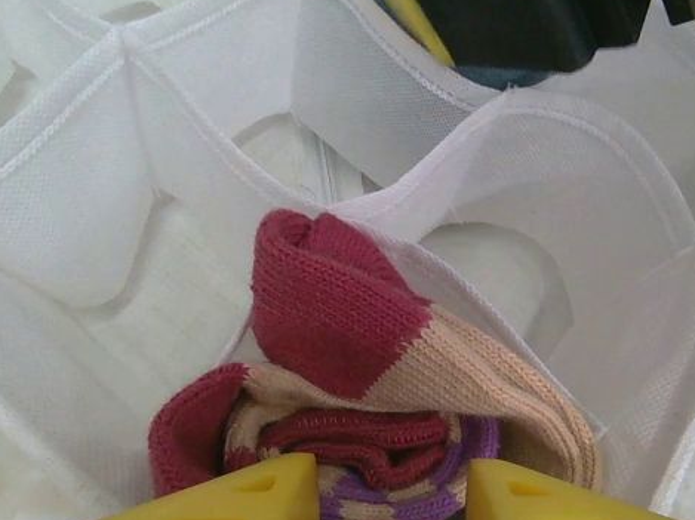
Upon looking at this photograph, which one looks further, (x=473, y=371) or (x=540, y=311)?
(x=540, y=311)

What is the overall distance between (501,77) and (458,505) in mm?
117

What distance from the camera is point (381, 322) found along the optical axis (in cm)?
9.0

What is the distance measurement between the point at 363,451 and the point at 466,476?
0.019 meters

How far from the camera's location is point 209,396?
9.9cm

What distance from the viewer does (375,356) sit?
0.299 feet

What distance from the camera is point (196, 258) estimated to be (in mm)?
223

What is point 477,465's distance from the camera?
3.34 inches

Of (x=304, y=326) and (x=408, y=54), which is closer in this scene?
(x=304, y=326)

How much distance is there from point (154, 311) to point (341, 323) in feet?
0.453

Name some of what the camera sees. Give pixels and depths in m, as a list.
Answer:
- rolled peach sock (366, 400): 0.094 m

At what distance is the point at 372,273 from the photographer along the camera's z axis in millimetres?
101

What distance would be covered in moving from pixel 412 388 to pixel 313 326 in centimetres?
1.9

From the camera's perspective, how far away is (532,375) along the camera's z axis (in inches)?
3.70

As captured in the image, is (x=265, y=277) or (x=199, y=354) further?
(x=199, y=354)

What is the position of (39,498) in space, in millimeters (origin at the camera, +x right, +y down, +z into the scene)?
(-94, 73, 182)

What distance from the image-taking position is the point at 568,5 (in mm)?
129

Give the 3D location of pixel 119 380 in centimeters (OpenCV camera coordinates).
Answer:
(-7.6, 4.0, 20.0)
